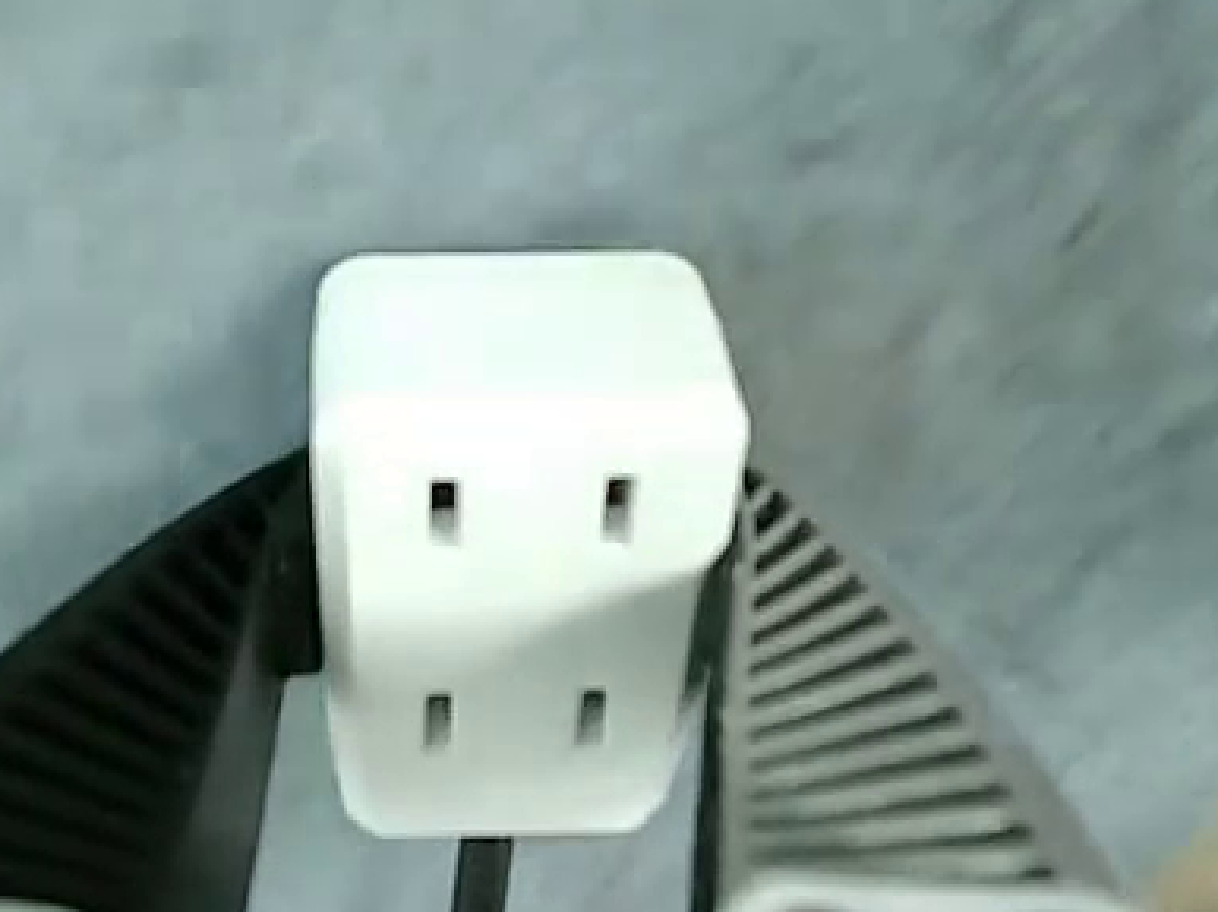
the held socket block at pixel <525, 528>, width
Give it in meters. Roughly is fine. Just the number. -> 0.03
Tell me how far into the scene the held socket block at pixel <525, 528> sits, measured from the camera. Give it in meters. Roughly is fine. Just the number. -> 0.11
